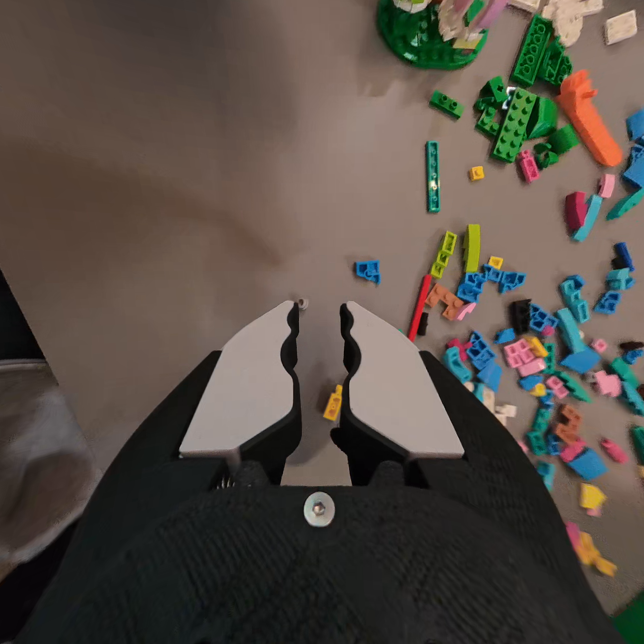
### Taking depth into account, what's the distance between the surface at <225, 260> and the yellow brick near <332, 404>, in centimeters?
11.4

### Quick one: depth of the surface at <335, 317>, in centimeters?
18.0

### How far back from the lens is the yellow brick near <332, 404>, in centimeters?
17.5

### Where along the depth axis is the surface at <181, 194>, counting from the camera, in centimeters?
16.6

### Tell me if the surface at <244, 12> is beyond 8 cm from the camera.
Yes

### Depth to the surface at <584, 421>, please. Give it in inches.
8.0

